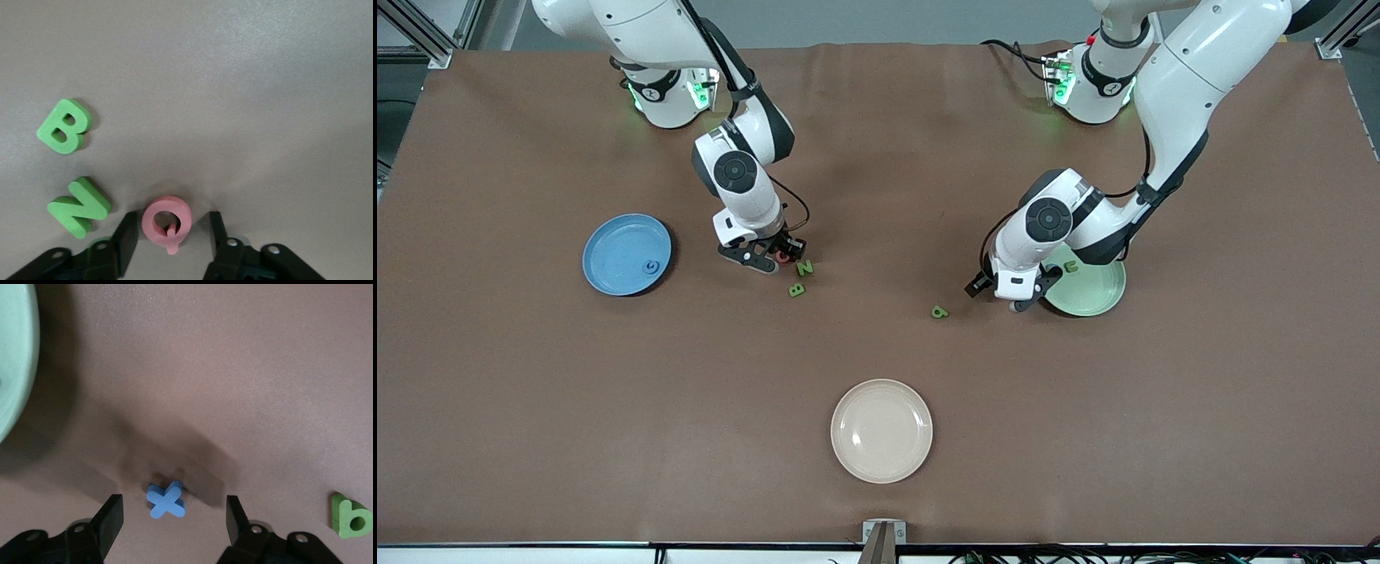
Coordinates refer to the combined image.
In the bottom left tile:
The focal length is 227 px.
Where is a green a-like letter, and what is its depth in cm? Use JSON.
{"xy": [351, 516], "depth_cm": 15.5}
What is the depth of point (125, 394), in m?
0.138
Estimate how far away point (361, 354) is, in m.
0.132
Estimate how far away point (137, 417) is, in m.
0.142
